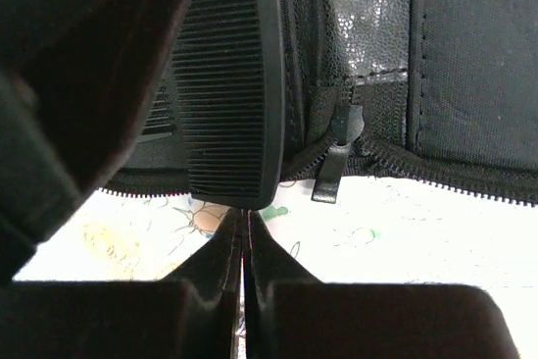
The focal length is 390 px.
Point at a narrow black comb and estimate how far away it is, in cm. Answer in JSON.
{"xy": [228, 62], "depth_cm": 11.4}
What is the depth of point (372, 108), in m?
0.11
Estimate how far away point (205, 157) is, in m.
0.13
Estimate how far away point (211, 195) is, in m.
0.14
